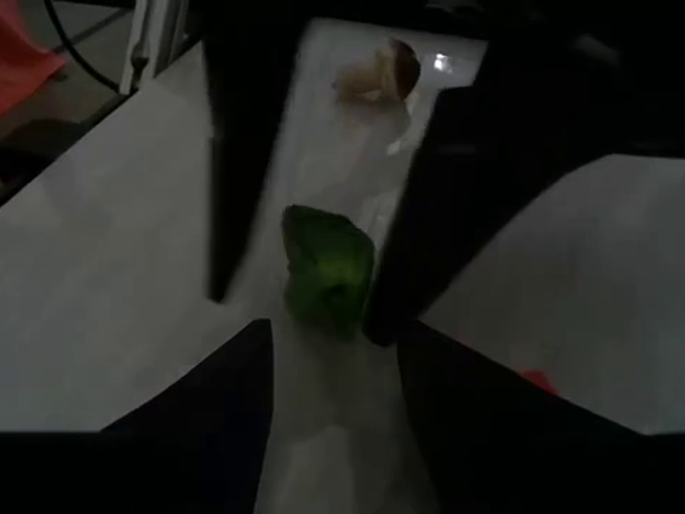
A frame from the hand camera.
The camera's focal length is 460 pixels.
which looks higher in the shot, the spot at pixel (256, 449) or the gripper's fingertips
the gripper's fingertips
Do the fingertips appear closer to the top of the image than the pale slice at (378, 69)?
no
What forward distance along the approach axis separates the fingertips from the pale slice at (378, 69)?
128 mm
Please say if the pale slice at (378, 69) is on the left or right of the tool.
right
